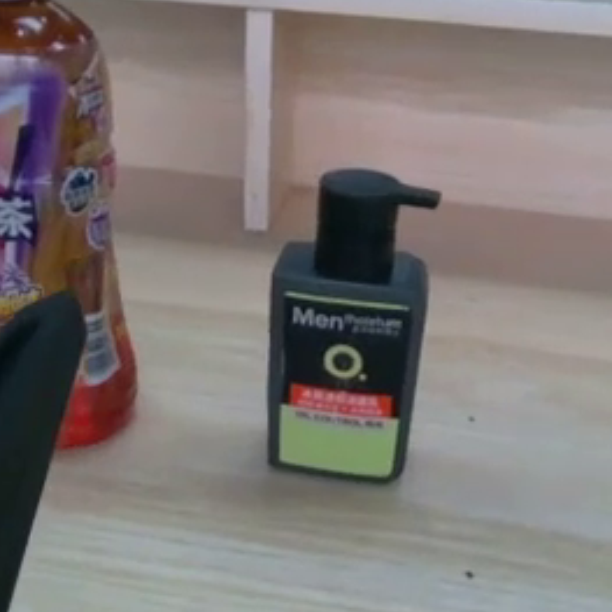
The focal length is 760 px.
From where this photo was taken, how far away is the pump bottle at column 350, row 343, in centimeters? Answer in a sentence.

The estimated depth of the pump bottle at column 350, row 343 from the camera is 30.6cm.

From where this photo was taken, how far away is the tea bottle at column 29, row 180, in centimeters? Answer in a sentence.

The estimated depth of the tea bottle at column 29, row 180 from the camera is 28.4cm.

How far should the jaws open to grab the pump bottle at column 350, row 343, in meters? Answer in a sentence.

To grasp the pump bottle at column 350, row 343, the gripper must open about 0.062m.

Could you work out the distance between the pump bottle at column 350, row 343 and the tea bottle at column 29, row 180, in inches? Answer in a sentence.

Between the pump bottle at column 350, row 343 and the tea bottle at column 29, row 180, the distance is 5.4in.

